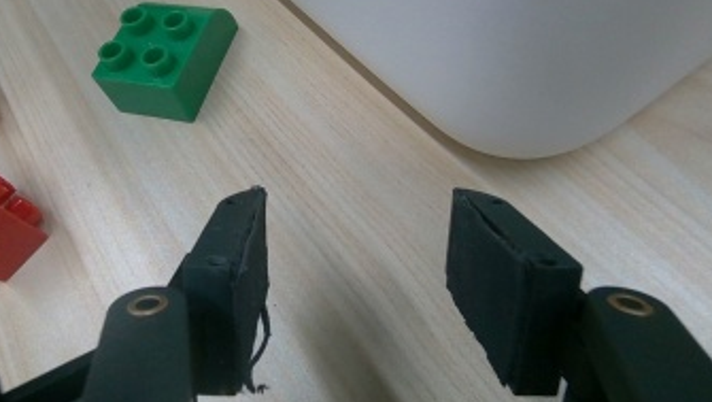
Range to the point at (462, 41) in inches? 4.1 inches
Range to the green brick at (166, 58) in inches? 5.6 inches
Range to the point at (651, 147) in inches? 5.7 inches
